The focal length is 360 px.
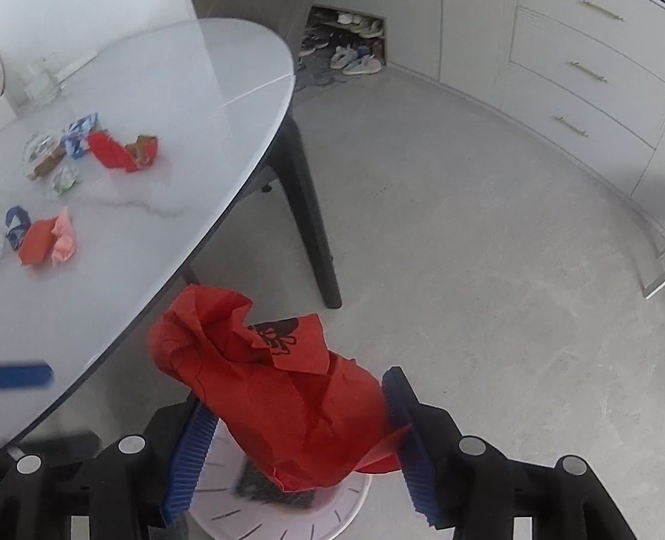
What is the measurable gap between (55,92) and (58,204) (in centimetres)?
53.0

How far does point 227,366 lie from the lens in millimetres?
86

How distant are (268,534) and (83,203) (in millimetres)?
501

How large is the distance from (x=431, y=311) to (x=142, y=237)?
0.91 m

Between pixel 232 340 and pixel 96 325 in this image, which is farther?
pixel 96 325

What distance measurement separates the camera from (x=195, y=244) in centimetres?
30.6

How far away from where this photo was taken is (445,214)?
1284mm

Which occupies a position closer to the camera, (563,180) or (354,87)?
(563,180)

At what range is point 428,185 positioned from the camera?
1.38 meters

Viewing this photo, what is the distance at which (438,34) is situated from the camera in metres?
1.57

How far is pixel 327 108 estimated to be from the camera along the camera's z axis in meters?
1.75

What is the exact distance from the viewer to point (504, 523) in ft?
0.16

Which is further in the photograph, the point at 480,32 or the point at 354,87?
the point at 354,87

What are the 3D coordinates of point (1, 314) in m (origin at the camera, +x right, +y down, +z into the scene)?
(-0.364, 0.046, 0.276)

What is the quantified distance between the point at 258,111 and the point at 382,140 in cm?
123.9

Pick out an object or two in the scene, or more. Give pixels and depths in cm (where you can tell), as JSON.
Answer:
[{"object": "black table leg", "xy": [312, 215], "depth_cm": 76.4}, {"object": "white trash bin", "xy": [330, 528], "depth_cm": 35.6}, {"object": "crumpled red paper", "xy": [283, 386], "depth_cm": 8.8}, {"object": "cabinets", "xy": [590, 67]}]

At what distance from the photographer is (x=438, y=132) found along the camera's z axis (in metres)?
1.58

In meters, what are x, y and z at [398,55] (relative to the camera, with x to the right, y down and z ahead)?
(0.421, -1.281, 1.893)
